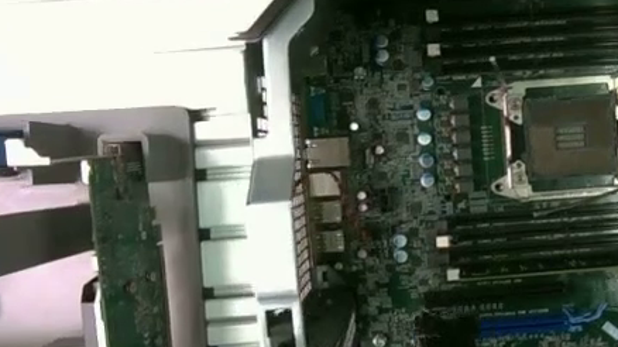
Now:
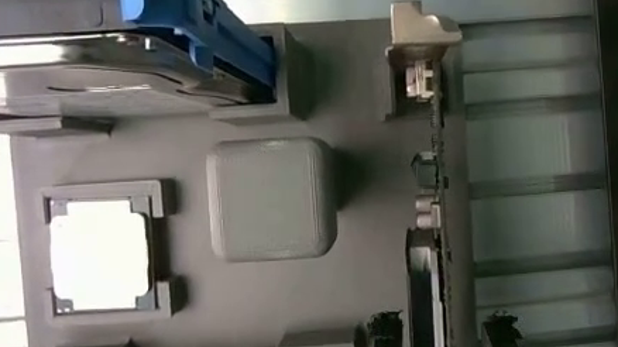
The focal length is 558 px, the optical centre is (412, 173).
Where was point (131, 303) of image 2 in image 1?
out of view
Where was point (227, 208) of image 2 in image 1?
out of view
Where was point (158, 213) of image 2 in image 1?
out of view
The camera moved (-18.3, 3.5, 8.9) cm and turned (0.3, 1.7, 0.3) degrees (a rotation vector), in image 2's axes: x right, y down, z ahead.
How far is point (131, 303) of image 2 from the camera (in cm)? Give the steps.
Same point in image 1: out of view, so can't triangulate
Depth by eye ~ 25.2 cm
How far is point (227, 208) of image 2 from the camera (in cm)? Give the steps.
Same point in image 1: out of view, so can't triangulate
Depth by eye ~ 12.9 cm
